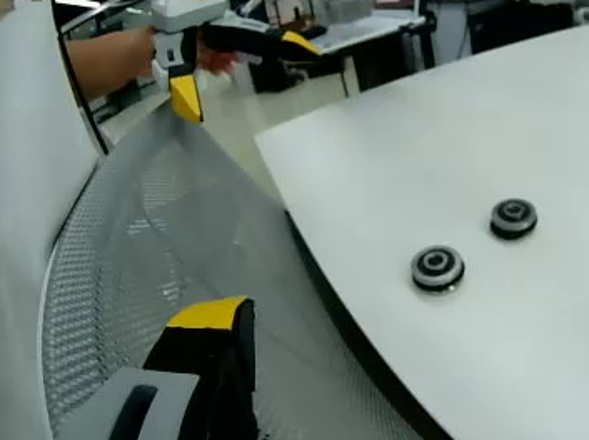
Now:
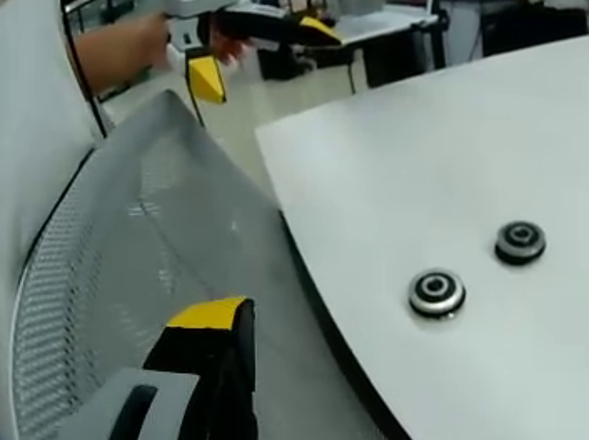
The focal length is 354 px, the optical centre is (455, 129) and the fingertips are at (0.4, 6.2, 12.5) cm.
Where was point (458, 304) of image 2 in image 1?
[458, 277]
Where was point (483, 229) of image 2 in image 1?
[477, 209]
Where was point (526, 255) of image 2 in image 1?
[519, 229]
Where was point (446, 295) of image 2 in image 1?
[446, 269]
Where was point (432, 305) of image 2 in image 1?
[434, 279]
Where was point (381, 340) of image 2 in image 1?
[388, 316]
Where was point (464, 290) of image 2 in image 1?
[463, 264]
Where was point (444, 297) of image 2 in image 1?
[445, 270]
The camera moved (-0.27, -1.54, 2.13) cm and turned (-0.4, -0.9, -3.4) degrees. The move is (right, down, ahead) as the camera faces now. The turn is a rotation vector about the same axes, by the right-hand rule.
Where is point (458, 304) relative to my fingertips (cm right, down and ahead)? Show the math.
Same point in image 1: (458, 277)
Lens distortion: too large to triangulate
Estimated depth ≈ 24.0 cm
Right of the camera ≈ 0.2 cm
Down from the camera ≈ 13.0 cm
Offset = (right, down, depth) − fingertips = (0.2, 13.0, 24.0) − (0.4, 6.2, 12.5) = (-0.2, 6.8, 11.5) cm
Between the fingers? no
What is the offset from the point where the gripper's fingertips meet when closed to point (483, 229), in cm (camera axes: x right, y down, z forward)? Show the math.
Same point in image 1: (477, 209)
Lens distortion: small
With the camera's turn undone = (477, 209) rotated by (0.4, 0.9, 3.4) degrees = (478, 208)
Disparity in y = 208 − 229 = -21 px
Pixels from centre = 208 − 129 = 79 px
Depth = (focal length × move down − pixels from centre × move ahead) / disparity = (354 × (-1.54) − 79 × 2.13) / (-21) = (-545.16 − 168.27) / (-21) = -713.43 / (-21) = 34.0 cm
Right of the camera ≈ 2.7 cm
Down from the camera ≈ 9.8 cm
Offset = (right, down, depth) − fingertips = (2.7, 9.8, 34.0) − (0.4, 6.2, 12.5) = (2.3, 3.6, 21.5) cm
Between the fingers? no
